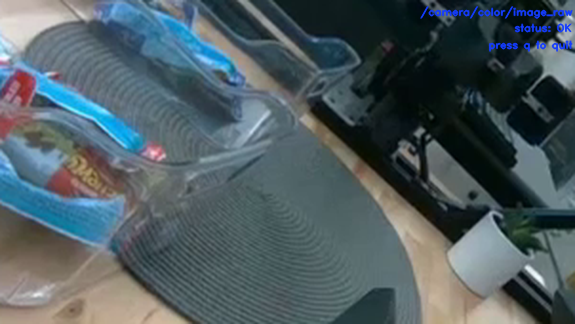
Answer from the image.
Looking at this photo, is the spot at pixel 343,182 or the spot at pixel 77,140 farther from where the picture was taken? spot at pixel 343,182
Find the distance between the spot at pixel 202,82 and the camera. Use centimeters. 45.7
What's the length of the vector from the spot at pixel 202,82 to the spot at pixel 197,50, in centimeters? 3.8
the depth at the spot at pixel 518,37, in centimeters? 50.0
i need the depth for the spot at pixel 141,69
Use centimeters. 47.1
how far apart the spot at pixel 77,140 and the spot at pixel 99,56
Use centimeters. 16.4
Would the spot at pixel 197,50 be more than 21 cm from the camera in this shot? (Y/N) Y
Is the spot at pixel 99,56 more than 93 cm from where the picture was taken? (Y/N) N
